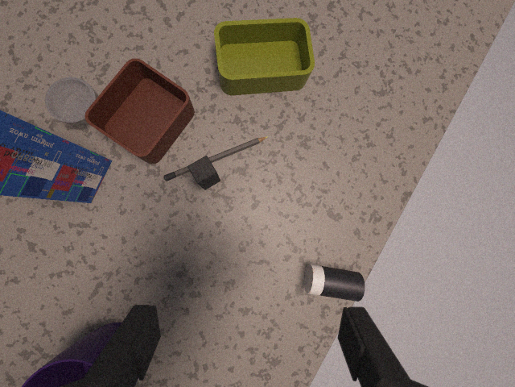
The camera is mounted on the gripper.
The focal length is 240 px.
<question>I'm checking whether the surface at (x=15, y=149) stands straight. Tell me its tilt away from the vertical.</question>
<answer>0°.</answer>
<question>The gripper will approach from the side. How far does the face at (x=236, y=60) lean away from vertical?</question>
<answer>90°.</answer>
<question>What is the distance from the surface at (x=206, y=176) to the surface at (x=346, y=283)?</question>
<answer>0.192m.</answer>
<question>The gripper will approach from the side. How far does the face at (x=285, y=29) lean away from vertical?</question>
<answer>0°.</answer>
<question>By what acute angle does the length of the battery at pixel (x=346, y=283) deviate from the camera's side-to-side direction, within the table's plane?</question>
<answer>10°.</answer>
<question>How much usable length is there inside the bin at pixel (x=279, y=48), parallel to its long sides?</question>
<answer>0.103m.</answer>
